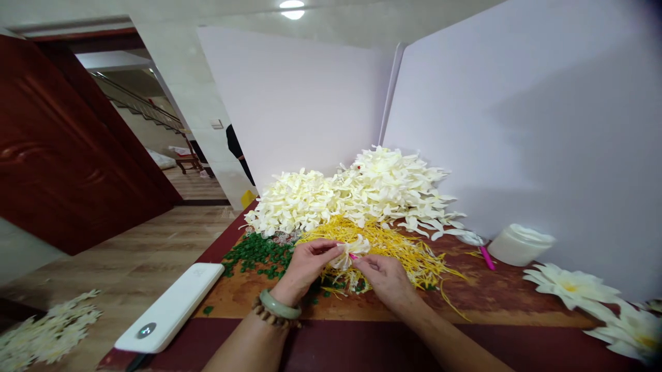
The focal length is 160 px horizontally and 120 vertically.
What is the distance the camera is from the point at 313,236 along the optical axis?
39.3cm

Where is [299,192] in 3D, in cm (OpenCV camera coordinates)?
(-7.1, 2.4, 47.4)

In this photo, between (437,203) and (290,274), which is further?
(437,203)

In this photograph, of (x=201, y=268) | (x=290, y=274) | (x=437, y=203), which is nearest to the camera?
(x=290, y=274)

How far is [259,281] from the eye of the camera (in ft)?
1.076

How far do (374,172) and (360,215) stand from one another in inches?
6.30

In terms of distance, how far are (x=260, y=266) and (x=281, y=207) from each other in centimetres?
18.7

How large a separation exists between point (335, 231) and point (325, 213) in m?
0.070

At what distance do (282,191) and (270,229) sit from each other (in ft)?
0.475

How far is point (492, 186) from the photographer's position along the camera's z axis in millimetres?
670

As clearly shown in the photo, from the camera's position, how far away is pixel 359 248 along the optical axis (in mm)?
314

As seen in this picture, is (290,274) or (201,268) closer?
(290,274)

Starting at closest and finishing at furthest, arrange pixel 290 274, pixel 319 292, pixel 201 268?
1. pixel 290 274
2. pixel 319 292
3. pixel 201 268

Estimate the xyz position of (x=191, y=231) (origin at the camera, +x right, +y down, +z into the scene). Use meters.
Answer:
(-1.450, 0.664, 1.776)

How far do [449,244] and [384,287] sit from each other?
297 mm

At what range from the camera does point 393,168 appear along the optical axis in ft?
1.394

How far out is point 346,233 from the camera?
39.4 cm

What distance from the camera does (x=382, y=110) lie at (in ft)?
1.846

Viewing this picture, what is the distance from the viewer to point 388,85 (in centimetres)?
51.0

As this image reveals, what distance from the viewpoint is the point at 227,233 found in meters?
0.483

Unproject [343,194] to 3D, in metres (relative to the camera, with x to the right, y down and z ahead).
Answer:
(0.068, 0.037, 0.545)

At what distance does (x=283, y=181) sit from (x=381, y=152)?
319mm
